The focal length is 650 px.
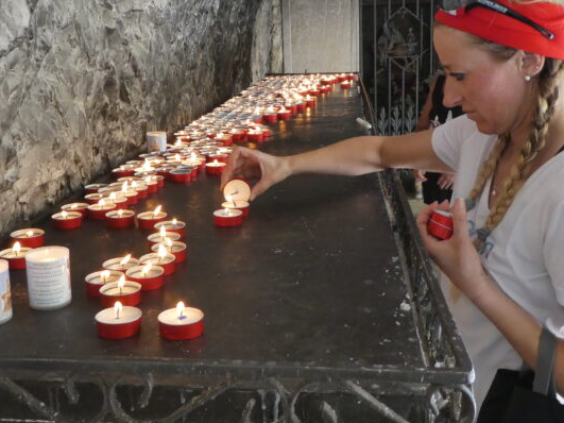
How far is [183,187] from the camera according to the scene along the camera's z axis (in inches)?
99.4

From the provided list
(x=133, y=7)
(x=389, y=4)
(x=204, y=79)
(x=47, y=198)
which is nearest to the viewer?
(x=47, y=198)

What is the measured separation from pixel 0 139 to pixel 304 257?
0.99 m

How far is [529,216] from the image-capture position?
1296mm

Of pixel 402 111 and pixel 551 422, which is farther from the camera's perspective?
pixel 402 111

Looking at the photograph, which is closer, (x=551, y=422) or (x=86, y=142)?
(x=551, y=422)

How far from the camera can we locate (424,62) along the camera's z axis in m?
10.2

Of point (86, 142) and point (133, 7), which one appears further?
point (133, 7)

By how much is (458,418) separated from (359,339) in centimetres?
24

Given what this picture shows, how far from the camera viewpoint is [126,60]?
3.12 metres

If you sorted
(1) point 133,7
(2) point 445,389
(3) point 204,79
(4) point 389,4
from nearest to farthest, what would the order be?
(2) point 445,389 → (1) point 133,7 → (3) point 204,79 → (4) point 389,4

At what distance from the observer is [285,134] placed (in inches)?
142

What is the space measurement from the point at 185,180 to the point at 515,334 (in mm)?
1582

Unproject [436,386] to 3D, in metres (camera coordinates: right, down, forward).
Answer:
(0.25, 0.29, 1.09)

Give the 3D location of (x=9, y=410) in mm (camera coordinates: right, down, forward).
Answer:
(-495, 361, 1176)

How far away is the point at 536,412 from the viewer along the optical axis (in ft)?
4.16

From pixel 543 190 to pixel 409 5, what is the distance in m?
9.67

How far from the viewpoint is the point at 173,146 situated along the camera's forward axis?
3.36 m

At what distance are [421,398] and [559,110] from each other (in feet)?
2.17

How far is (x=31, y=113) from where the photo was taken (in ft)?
7.02

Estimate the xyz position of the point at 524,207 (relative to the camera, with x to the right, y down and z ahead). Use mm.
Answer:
(479, -8, 1313)

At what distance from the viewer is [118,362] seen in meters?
1.13

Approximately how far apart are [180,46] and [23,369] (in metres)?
3.50
